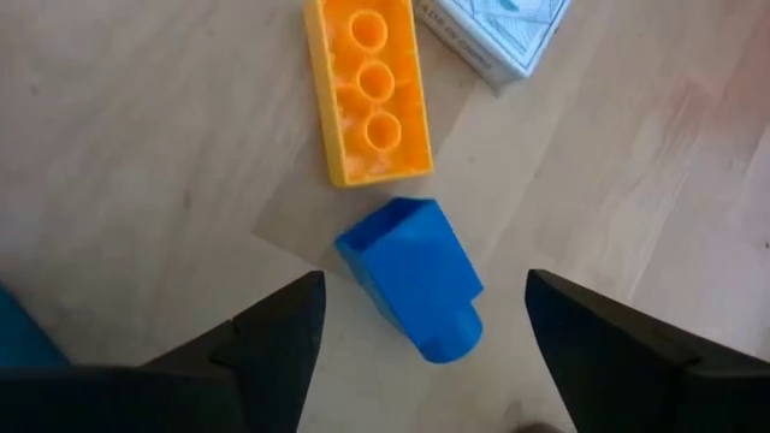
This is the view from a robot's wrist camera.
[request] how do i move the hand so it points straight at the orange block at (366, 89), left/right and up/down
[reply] The move is 0.7 inches left and 2.0 inches up.
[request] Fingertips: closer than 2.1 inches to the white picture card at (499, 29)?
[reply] No
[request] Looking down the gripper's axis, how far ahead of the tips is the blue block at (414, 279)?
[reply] Something like 0.6 inches.
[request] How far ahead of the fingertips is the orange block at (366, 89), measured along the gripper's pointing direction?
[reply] The orange block at (366, 89): 1.5 inches.
